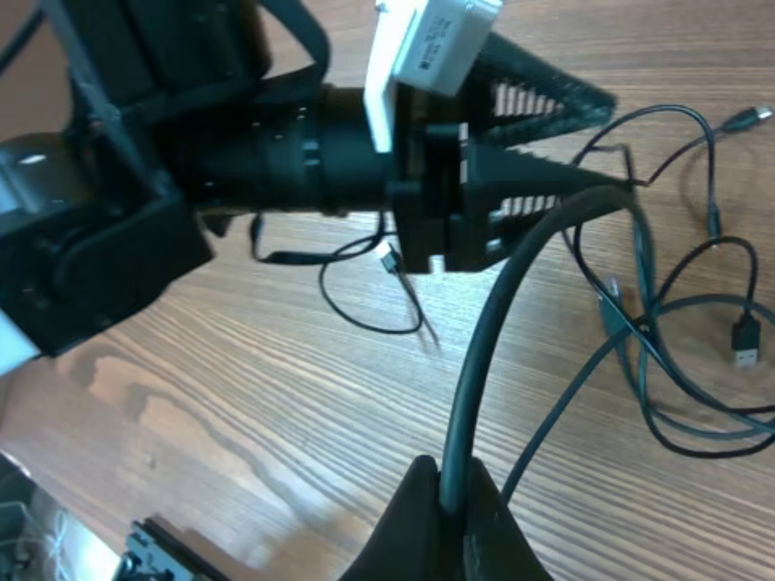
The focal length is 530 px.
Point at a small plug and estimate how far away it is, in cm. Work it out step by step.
Position in the image: (748, 328)
Edges: (745, 313), (745, 367)
Apparent size = 367 - 313 = 54 px
Real size ≈ 3.3 cm
Distance = focal length · real size / apparent size = 530 · 3.3 / 54 = 32.4 cm
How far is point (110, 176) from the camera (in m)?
0.190
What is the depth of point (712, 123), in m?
0.350
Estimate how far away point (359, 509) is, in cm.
43.3
